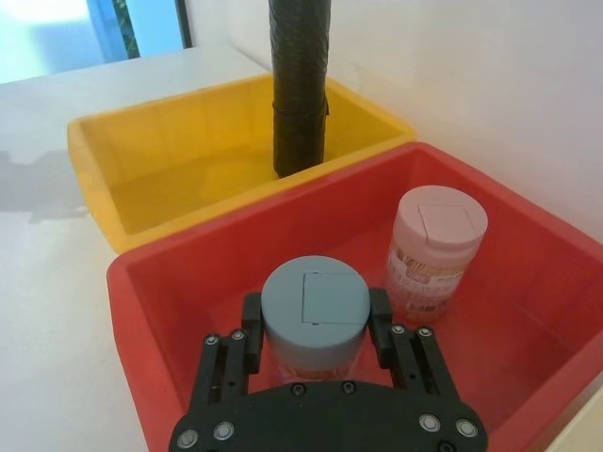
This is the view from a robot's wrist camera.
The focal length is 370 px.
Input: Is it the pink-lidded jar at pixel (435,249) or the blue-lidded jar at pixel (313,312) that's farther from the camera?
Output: the pink-lidded jar
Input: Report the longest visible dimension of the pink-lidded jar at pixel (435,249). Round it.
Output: 8 centimetres
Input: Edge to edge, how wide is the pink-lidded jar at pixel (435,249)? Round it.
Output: 4 centimetres
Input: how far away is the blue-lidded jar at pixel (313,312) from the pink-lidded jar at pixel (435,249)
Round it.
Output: 8 centimetres
